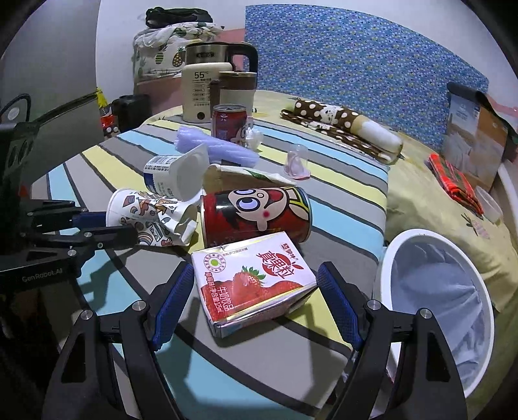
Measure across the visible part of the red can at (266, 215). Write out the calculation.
Actual size: about 8.4 cm
Edge pixels: (201, 219), (311, 213)
Size in pixels = sqrt((311 - 201)^2 + (219 - 213)^2) = 110 px
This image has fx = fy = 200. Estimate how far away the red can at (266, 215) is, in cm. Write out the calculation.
Distance from the camera = focal length * actual size / size in pixels = 200 * 8.4 / 110 = 15.3 cm
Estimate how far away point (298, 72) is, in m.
1.162
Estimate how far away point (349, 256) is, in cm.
17.5
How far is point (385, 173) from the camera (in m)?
0.331
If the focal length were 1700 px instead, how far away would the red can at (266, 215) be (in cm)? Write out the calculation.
Distance from the camera = focal length * actual size / size in pixels = 1700 * 8.4 / 110 = 129.8 cm
